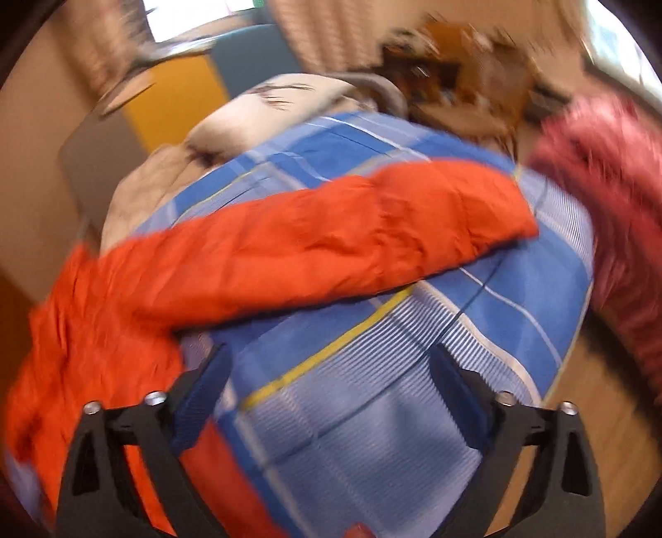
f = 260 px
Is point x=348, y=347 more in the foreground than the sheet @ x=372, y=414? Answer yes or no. No
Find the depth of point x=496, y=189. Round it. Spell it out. Eighteen centimetres
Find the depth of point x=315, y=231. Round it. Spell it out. Nineteen centimetres
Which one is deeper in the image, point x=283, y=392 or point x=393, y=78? Point x=393, y=78
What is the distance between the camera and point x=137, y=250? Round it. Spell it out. Twenty-five centimetres
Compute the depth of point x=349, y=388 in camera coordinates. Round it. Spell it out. Fourteen centimetres
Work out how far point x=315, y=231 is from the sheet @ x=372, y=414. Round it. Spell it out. Fourteen centimetres
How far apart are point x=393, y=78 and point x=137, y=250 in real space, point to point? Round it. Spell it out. One hundred fifty-eight centimetres
